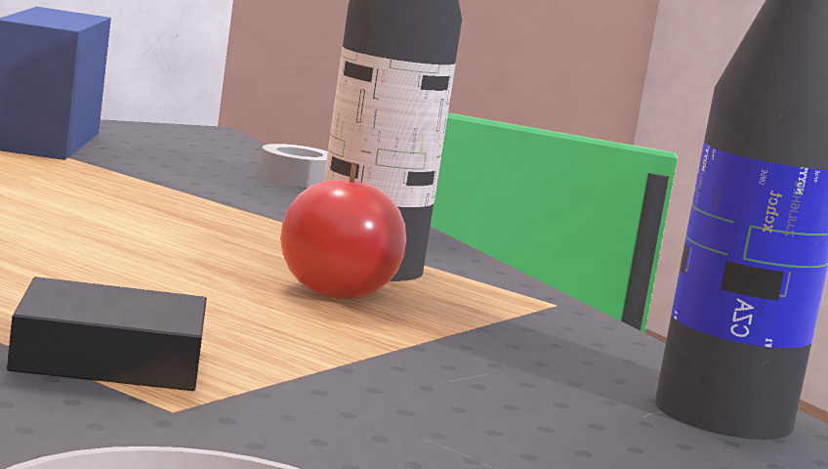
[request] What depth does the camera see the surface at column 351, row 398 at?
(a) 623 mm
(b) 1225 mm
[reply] (a)
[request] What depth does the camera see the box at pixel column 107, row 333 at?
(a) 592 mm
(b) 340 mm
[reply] (a)
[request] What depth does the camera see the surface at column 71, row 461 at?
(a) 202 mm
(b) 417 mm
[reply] (b)
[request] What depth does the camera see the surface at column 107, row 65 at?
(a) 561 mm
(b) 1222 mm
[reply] (b)
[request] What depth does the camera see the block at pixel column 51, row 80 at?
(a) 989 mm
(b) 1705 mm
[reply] (a)
